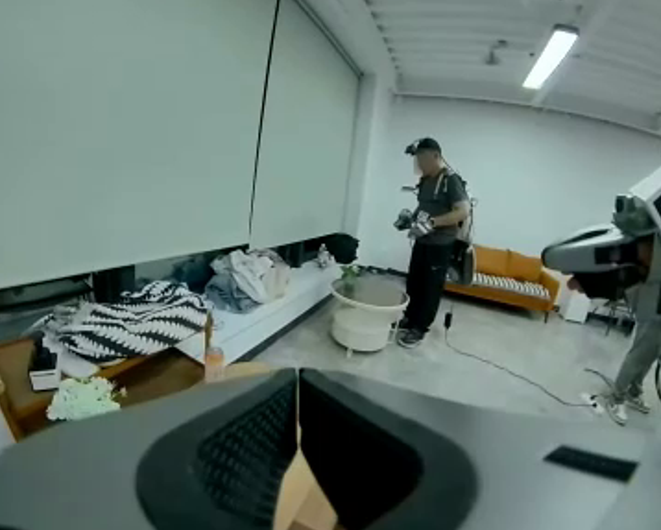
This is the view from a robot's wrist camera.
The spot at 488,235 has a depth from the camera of 3.6 m.
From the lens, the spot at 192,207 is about 1.3 m away.
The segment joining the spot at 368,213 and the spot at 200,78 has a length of 2.7 m.
